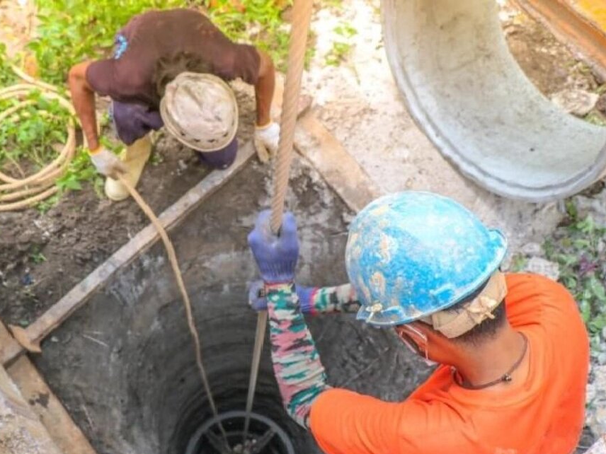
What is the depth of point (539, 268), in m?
3.793
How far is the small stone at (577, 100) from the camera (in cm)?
444.1
